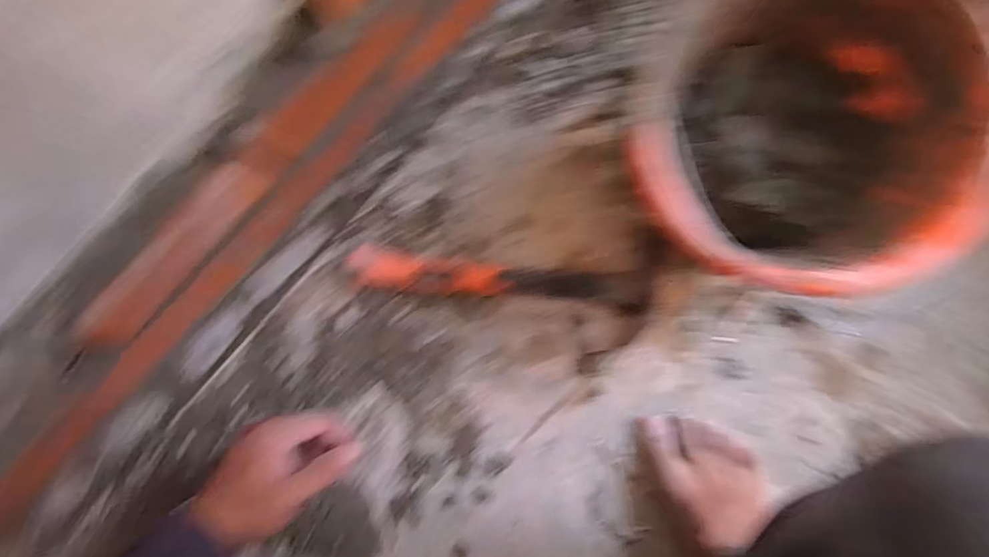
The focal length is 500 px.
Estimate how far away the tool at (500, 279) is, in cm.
51.4
